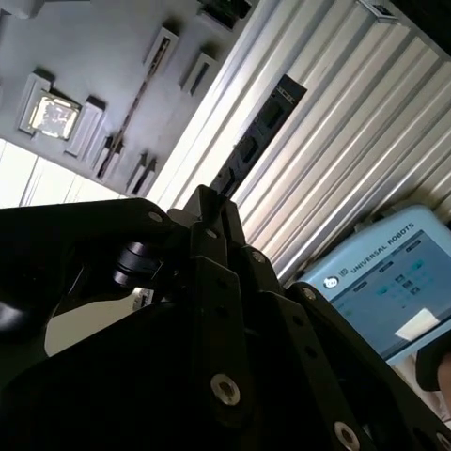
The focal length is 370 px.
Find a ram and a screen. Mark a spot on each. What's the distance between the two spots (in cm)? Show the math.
Ram: at (262, 122), depth ≈ 14.3 cm
Screen: at (392, 283), depth ≈ 43.2 cm
Offset in the image plane ≈ 23.2 cm
Depth offset = 43.2 − 14.3 = 28.9 cm
Straight-line distance = √(offset in the image plane² + depth offset²) = √(23.2² + 28.9²) = 37.1 cm
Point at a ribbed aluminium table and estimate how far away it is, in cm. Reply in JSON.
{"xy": [347, 141], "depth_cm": 36.6}
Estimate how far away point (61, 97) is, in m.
0.325
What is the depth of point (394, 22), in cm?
30.0
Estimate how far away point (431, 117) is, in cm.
35.6
